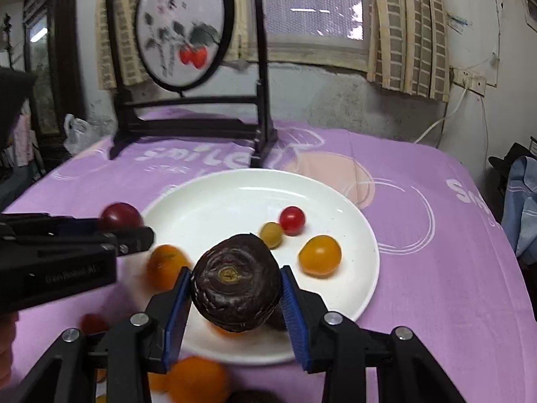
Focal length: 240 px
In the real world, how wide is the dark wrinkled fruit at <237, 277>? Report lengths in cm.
4.2 centimetres.
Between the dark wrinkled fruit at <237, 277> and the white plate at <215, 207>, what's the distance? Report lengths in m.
0.215 metres.
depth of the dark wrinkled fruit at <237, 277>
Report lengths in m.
0.106 metres.
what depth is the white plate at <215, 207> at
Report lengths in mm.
317 millimetres.
